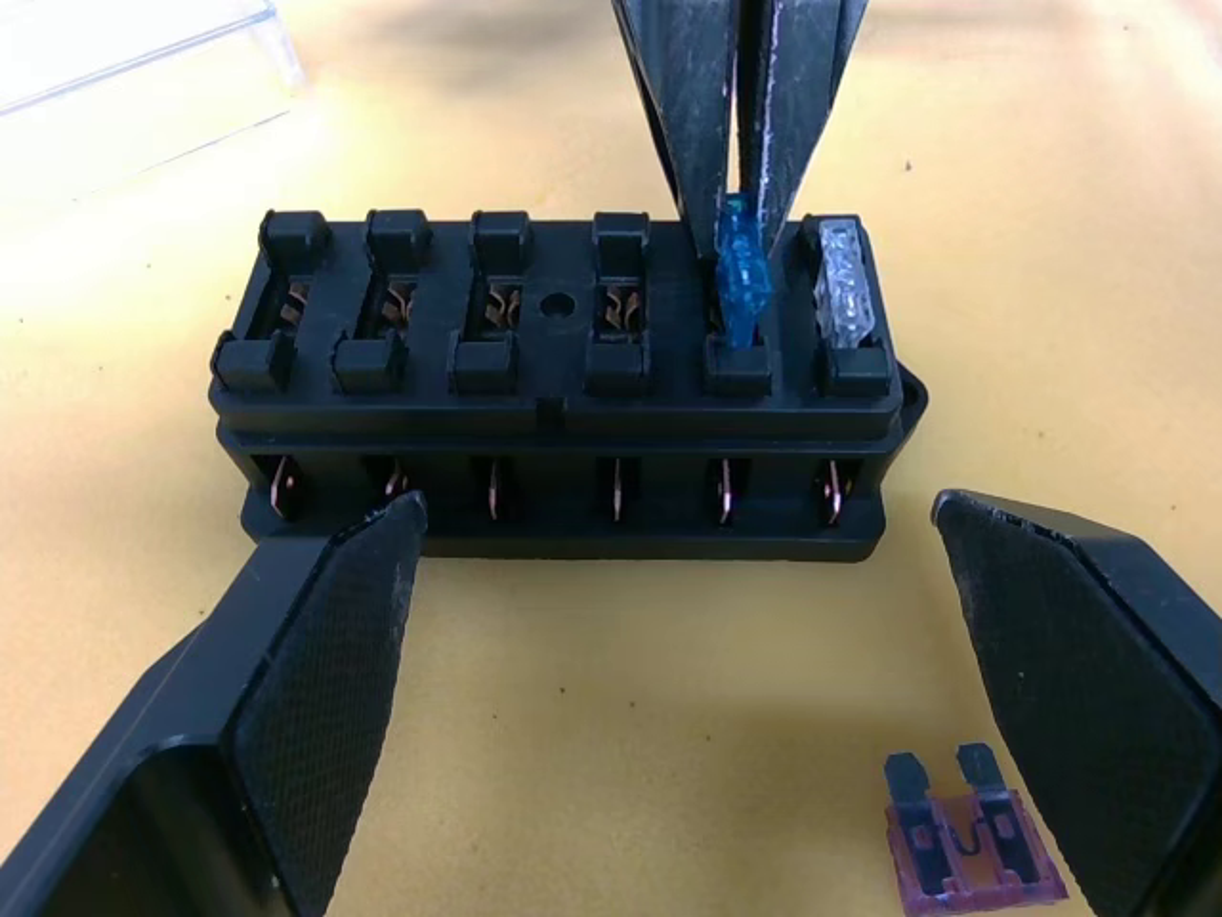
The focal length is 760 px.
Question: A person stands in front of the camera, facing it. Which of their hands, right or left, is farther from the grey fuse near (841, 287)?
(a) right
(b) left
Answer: a

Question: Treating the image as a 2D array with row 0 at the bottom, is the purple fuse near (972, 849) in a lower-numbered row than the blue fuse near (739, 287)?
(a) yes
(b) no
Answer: a

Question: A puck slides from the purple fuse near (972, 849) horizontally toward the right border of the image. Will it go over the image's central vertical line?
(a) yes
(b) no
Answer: b

